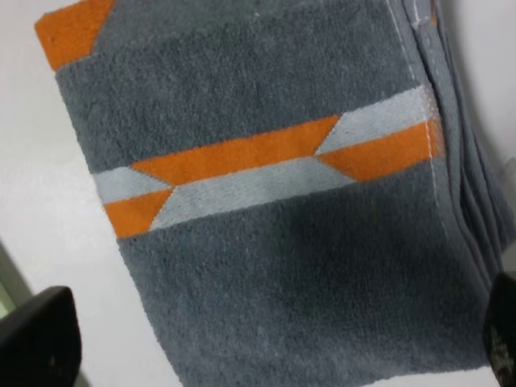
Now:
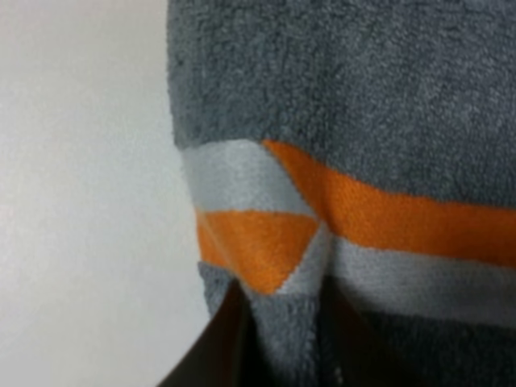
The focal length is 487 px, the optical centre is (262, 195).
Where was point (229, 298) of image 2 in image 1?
on the gripper
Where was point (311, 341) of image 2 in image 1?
on the gripper
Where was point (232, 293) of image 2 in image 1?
on the gripper
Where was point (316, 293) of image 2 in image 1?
on the gripper
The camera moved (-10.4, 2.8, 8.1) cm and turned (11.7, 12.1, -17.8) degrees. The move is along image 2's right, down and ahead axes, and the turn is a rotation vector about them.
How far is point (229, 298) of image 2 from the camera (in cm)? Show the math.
Same point in image 1: it moves with the camera, so can't triangulate
Depth: about 10.8 cm
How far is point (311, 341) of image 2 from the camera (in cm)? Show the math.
Same point in image 1: it moves with the camera, so can't triangulate
Depth: about 9.6 cm
